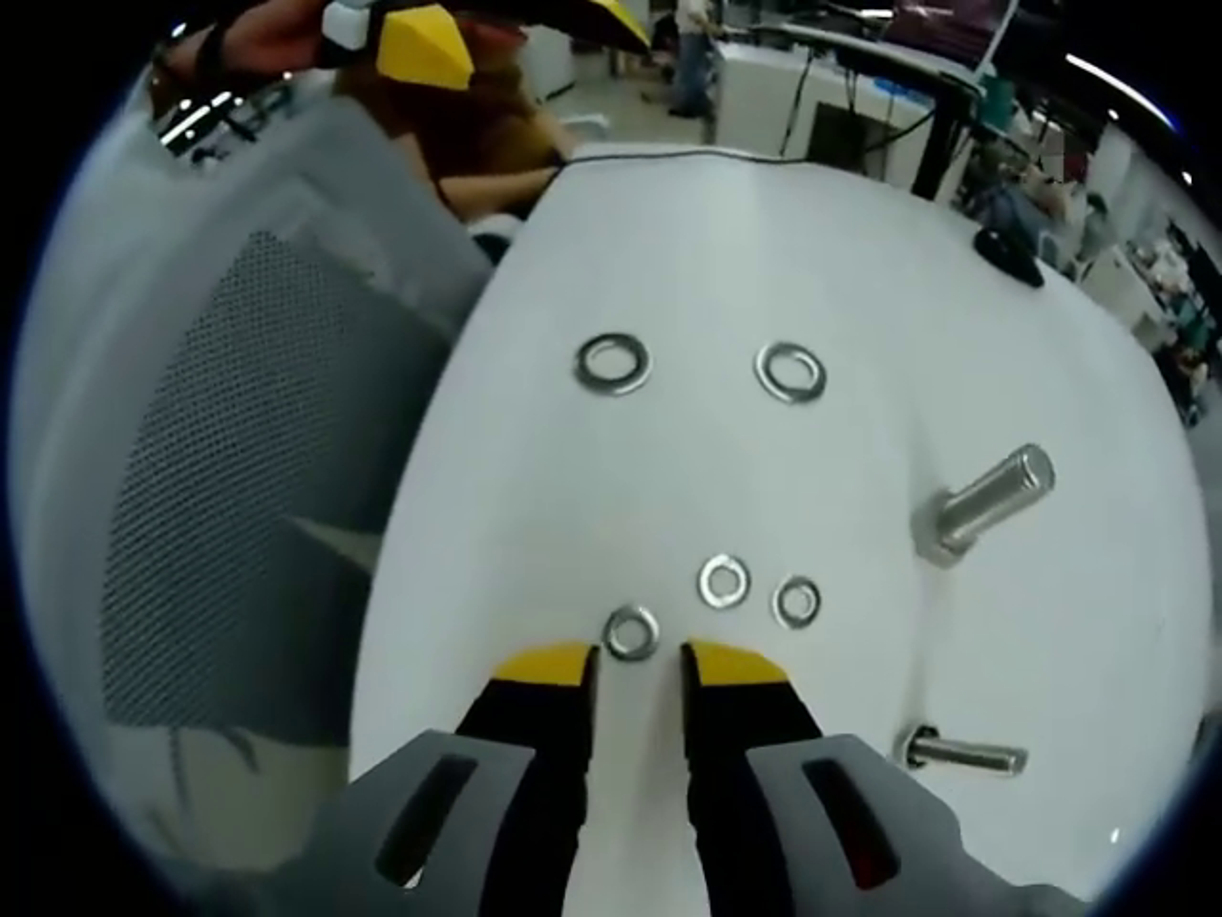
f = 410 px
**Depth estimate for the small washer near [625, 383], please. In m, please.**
0.176 m

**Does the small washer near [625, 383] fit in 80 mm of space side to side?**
yes

